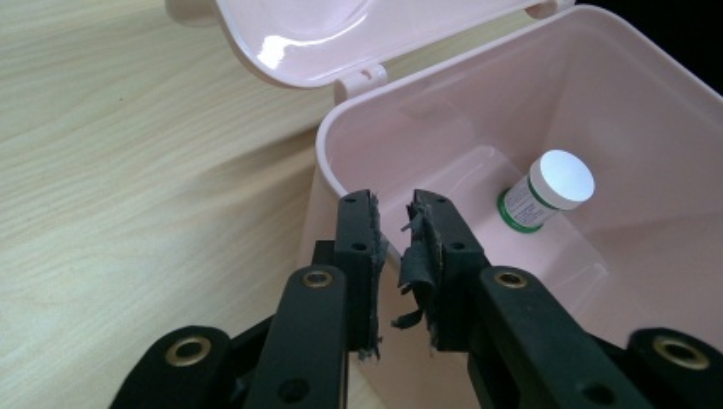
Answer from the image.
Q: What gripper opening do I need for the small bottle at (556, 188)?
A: 3.2 centimeters
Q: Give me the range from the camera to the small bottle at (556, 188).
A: 23.2 centimeters
